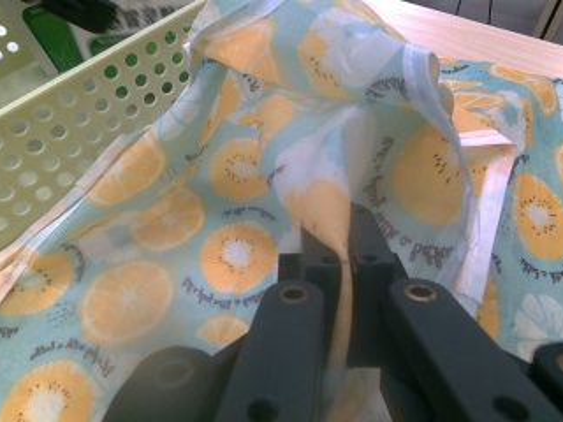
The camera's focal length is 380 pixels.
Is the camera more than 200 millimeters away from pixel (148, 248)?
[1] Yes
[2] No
[1]
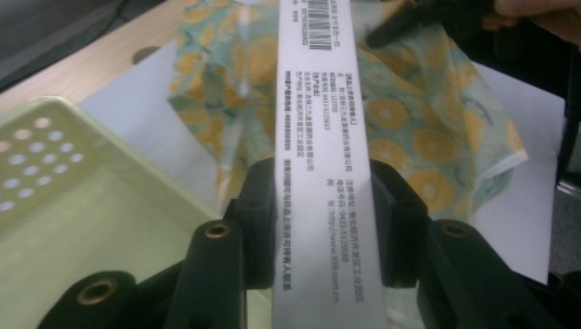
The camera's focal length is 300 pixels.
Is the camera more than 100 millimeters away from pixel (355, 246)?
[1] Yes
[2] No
[2]
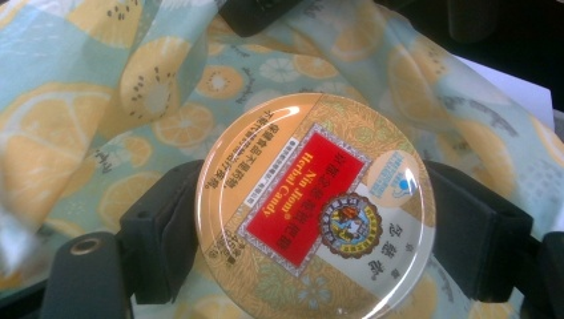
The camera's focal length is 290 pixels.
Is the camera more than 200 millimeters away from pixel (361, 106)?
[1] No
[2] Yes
[1]
